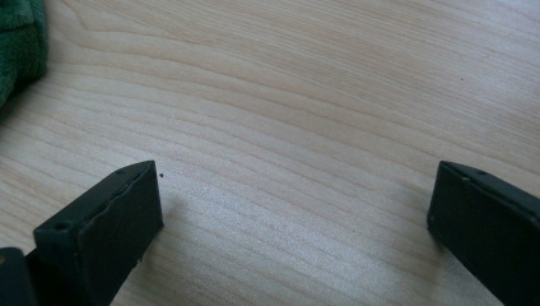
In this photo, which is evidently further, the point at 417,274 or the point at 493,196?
the point at 417,274

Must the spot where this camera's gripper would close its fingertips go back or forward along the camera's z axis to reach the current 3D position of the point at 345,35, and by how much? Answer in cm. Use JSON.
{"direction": "forward", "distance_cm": 2.4}

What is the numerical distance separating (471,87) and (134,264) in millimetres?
145

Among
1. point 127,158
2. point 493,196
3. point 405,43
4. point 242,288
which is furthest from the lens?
point 405,43

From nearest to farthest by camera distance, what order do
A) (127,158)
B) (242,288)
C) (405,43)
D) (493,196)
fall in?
1. (493,196)
2. (242,288)
3. (127,158)
4. (405,43)

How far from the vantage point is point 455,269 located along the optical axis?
0.09m

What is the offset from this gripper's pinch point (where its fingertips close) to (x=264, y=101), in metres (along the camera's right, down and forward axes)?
(-0.011, -0.028, 0.005)

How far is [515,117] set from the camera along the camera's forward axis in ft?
0.37

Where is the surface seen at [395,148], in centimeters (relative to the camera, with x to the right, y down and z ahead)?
(4.9, -0.2, 10.7)

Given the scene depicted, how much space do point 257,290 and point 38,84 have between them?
0.421 ft

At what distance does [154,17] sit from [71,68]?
0.05 meters

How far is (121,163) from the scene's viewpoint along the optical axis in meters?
0.10

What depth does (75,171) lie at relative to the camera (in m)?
0.10

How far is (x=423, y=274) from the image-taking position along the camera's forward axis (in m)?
0.09

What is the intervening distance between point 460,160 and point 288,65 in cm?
8.0

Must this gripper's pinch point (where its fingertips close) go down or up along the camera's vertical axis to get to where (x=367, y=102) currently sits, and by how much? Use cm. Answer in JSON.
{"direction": "up", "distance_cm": 2.8}

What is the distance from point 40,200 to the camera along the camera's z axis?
0.10 m

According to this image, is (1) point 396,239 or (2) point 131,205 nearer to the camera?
(2) point 131,205

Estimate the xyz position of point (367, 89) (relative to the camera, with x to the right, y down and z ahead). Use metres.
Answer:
(0.042, -0.027, 0.120)

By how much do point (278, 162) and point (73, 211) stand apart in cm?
6.5

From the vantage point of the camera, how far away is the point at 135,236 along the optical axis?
70 mm

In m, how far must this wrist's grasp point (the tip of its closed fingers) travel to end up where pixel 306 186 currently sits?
0.01

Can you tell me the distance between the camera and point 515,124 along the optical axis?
4.40 inches

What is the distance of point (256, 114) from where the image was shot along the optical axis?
11.4 cm

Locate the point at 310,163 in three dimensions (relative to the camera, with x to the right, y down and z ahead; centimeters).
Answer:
(1.5, 0.4, 10.4)

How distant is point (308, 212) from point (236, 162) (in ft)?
0.10
